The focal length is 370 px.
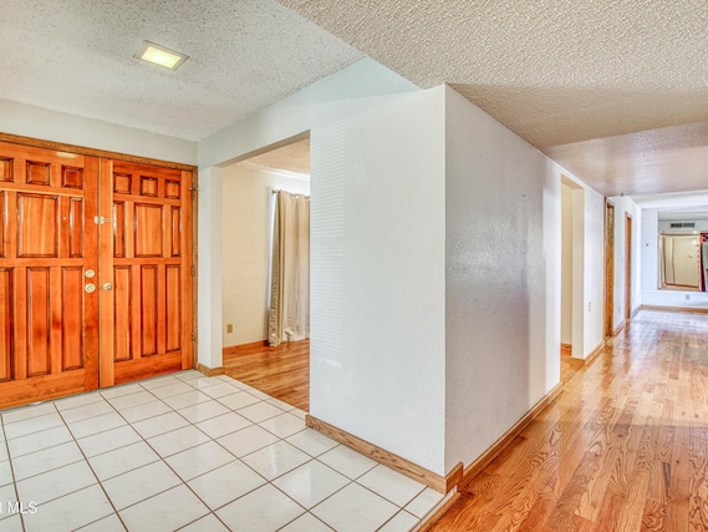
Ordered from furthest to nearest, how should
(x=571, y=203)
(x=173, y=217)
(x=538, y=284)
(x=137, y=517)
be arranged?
(x=571, y=203) > (x=173, y=217) > (x=538, y=284) > (x=137, y=517)

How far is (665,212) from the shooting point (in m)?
8.95

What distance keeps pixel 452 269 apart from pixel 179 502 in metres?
1.77

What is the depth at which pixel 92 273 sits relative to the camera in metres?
3.20

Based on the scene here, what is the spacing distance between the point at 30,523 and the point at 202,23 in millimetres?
2484

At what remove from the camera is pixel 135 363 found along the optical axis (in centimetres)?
346

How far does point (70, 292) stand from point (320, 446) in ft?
8.22

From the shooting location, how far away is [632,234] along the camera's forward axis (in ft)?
24.3

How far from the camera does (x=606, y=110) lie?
2089 mm

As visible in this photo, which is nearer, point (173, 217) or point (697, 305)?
point (173, 217)

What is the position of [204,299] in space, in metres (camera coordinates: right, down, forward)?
(-1.54, 0.35, 3.77)

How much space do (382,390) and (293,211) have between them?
360 cm

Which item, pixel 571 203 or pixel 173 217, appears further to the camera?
pixel 571 203

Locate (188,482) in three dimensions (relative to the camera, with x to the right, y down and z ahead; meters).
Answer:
(-0.88, 1.15, 1.94)

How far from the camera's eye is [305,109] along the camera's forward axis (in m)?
2.59

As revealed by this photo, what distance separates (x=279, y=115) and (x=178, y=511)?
2.57 m

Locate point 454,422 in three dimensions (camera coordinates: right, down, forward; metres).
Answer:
(0.53, 0.82, 1.94)

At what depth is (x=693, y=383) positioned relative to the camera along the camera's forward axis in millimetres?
3666

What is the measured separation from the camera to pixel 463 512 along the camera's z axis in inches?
70.9

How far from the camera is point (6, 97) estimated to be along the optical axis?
2.76 m

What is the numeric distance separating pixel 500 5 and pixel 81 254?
138 inches

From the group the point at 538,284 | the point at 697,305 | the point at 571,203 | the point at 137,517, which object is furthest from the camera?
the point at 697,305

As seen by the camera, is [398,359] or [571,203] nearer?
[398,359]
